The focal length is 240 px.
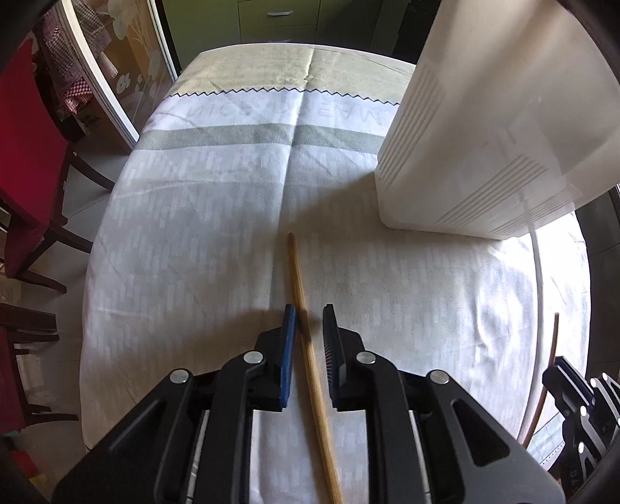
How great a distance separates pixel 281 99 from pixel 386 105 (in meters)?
0.099

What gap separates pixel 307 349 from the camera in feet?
0.419

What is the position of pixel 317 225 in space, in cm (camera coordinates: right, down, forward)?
(0.6, -1.8, 14.8)

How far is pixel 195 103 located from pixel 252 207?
0.136 m

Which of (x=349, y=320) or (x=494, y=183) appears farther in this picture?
(x=349, y=320)

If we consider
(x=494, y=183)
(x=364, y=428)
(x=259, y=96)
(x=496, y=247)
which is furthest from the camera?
(x=259, y=96)

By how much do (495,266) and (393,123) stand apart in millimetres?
139

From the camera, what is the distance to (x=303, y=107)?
0.583 ft

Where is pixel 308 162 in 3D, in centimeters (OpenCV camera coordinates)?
(0.0, -6.5, 16.1)

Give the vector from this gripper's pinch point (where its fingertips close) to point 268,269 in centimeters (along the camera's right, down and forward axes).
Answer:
(-2.3, -2.6, 0.8)

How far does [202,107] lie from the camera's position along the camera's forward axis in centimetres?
17.4

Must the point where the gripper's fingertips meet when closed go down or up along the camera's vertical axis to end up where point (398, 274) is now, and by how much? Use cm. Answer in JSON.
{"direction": "up", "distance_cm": 2.2}

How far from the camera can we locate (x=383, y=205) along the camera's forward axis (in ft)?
0.450

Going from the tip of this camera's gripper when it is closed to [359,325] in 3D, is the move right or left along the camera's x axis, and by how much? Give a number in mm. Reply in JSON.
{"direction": "right", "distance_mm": 30}

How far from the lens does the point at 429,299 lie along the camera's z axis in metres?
0.140

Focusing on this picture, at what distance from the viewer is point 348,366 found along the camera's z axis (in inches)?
3.10

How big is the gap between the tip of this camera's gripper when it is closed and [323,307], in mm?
11

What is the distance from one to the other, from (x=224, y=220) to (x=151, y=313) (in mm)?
77

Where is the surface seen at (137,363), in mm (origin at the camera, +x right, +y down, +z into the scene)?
(-112, 72, 115)

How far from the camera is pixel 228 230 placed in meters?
0.143

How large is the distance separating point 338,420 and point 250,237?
12.5cm

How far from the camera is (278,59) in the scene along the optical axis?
20.2cm

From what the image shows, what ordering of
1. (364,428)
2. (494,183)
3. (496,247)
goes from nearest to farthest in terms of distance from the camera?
1. (494,183)
2. (364,428)
3. (496,247)

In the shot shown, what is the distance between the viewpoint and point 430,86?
0.223 ft

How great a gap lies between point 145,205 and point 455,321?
237mm

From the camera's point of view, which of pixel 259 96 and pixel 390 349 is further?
pixel 259 96
